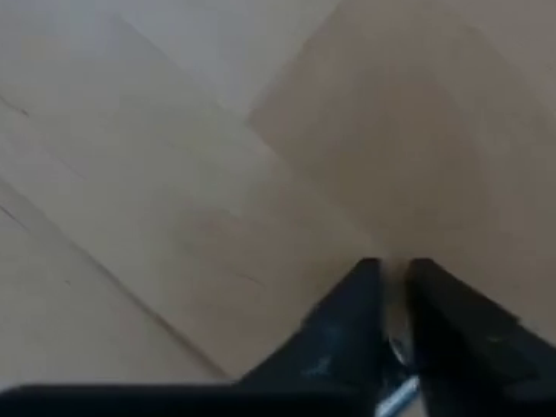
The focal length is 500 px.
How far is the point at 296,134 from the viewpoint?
107mm

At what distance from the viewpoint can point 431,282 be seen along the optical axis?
87mm

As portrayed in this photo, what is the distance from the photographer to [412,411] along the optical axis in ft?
0.359

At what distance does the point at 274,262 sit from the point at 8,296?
64 millimetres

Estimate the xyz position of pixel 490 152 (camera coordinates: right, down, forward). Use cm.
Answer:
(4.5, -1.2, 9.9)

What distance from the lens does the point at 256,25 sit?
0.106m

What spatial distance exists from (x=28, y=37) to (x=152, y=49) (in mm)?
29

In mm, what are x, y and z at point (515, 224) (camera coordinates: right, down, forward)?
(50, 3, 100)

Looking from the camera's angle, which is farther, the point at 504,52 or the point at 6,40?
the point at 6,40

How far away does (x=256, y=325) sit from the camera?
0.114 metres

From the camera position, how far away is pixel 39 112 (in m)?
0.118

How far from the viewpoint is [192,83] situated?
11.0 cm

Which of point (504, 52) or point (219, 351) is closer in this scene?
point (504, 52)

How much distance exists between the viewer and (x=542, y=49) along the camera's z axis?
94mm

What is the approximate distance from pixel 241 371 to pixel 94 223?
0.047 metres

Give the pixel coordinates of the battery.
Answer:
(389, 388)

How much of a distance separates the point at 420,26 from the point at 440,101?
16 millimetres
